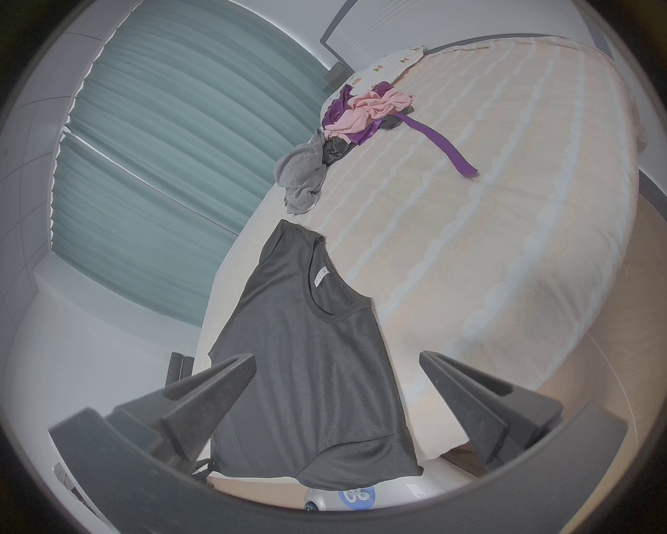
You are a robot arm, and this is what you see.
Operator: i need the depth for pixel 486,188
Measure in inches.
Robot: 5.8 inches
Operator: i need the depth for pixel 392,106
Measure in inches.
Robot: 13.4 inches
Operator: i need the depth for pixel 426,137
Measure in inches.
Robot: 9.7 inches
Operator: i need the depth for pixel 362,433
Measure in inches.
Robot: 5.1 inches
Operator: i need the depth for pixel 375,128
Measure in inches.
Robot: 15.4 inches
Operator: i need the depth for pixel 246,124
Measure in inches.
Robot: 44.9 inches
